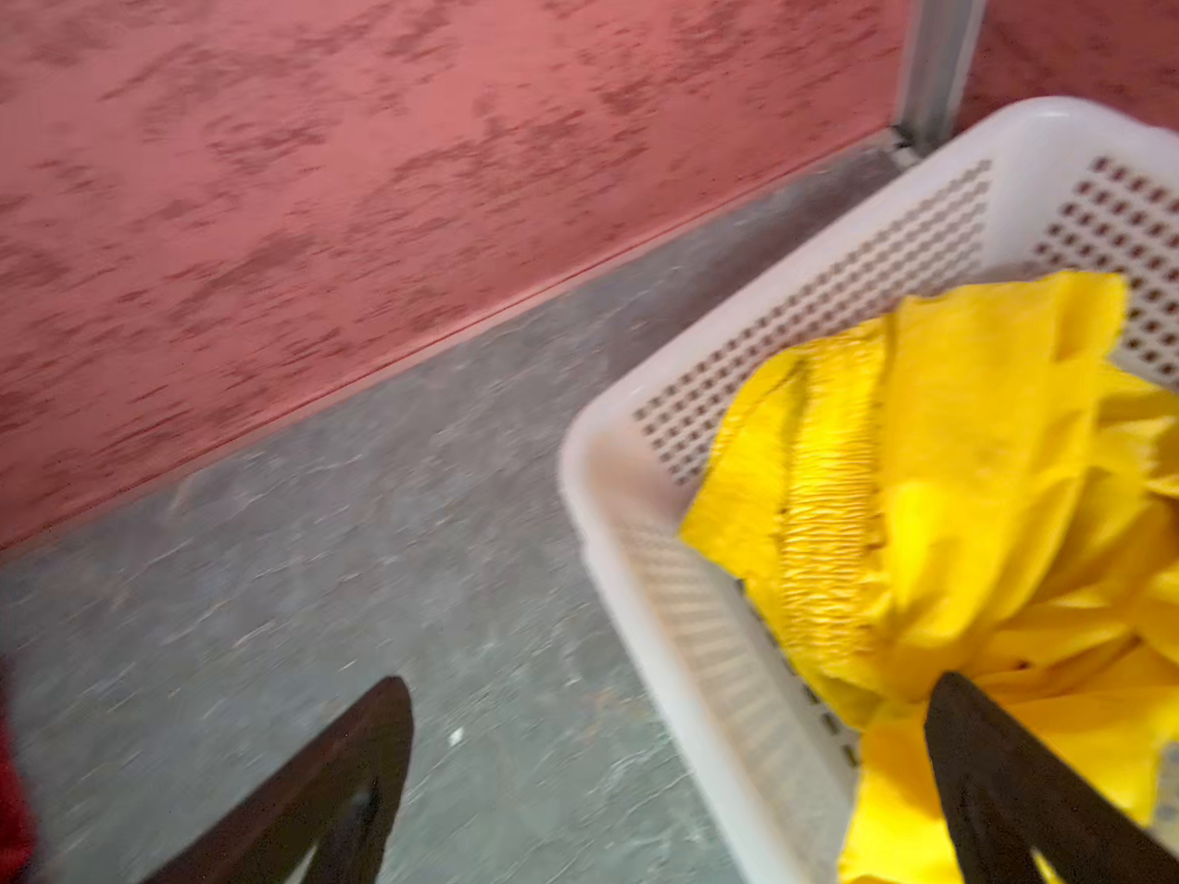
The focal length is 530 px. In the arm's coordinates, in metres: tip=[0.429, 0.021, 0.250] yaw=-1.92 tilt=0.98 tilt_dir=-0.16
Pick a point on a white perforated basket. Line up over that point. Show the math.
White perforated basket: at (627, 401)
Where the gripper would land: (760, 708)
Error right in the image ≈ -0.052 m
Error up in the image ≈ 0.134 m
Image right, in the arm's axes = (cos(yaw), sin(yaw)) = (cos(-1.92), sin(-1.92)) = (-0.342, -0.940)
Image up, in the arm's axes = (-sin(yaw), cos(yaw)) = (0.940, -0.342)
Move = error right × image right + error up × image up = -0.052 × (-0.342, -0.940) + 0.134 × (0.940, -0.342) = (0.144, 0.003) m
Goal = tip + move = (0.429, 0.021) + (0.144, 0.003) = (0.573, 0.024) m
Distance to move = √(0.144² + 0.003²) = 0.144 m
Lined up to begin with (within 0.02 m)? 0.144 ≥ 0.02, so no
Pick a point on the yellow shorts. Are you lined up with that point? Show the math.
Yellow shorts: at (978, 476)
Where the gripper would land: (760, 708)
Error right in the image ≈ 0.108 m
Error up in the image ≈ 0.085 m
Image right, in the arm's axes = (cos(yaw), sin(yaw)) = (cos(-1.92), sin(-1.92)) = (-0.342, -0.940)
Image up, in the arm's axes = (-sin(yaw), cos(yaw)) = (0.940, -0.342)
Move = error right × image right + error up × image up = 0.108 × (-0.342, -0.940) + 0.085 × (0.940, -0.342) = (0.043, -0.131) m
Goal = tip + move = (0.429, 0.021) + (0.043, -0.131) = (0.472, -0.110) m
Distance to move = √(0.043² + (-0.131)²) = 0.138 m
Lined up (within 0.02 m)? 0.138 ≥ 0.02, so no
